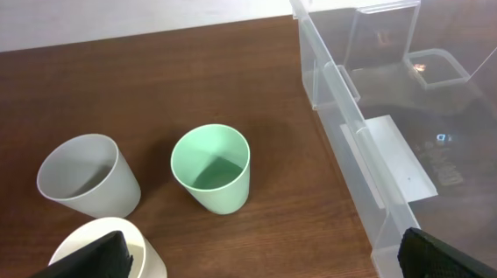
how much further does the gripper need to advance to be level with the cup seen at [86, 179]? The gripper's remaining advance to be level with the cup seen at [86, 179] is 0.204 m.
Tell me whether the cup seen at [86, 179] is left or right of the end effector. With respect to the fingers, the cup seen at [86, 179] is located on the left.
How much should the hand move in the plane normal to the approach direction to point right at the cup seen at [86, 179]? The sideways and vertical offset from the gripper's axis to the cup seen at [86, 179] is 0.208 m left and 0.107 m down.
